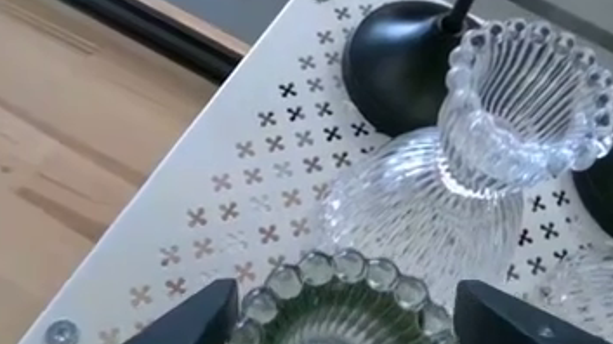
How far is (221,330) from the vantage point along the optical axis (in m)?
0.087

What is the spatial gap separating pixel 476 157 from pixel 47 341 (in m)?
0.131

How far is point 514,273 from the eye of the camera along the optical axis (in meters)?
0.196

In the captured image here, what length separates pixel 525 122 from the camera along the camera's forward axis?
4.79 inches

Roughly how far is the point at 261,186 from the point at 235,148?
0.018 meters

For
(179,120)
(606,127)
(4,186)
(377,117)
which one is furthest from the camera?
(179,120)

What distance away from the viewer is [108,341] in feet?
0.542

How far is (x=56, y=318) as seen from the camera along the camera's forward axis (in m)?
0.166

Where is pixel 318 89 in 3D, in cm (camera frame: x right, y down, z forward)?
(0.5, -3.2, 22.2)

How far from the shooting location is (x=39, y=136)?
1.211ft

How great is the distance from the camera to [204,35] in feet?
1.333

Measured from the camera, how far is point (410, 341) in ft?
0.314

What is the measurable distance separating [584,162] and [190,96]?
31.9 centimetres

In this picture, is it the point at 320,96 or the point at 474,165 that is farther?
the point at 320,96

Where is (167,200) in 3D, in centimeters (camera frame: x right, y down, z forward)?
(-4.7, 1.0, 19.1)

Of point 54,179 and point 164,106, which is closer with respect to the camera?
point 54,179

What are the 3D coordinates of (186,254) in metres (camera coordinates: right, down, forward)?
(-0.039, 0.027, 0.181)

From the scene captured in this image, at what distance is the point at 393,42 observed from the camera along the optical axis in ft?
0.707

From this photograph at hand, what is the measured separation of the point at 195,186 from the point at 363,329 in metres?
0.111

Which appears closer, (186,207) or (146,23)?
(186,207)

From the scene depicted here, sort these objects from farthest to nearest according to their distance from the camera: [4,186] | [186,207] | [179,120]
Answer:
[179,120]
[4,186]
[186,207]

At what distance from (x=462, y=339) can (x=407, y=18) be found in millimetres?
149
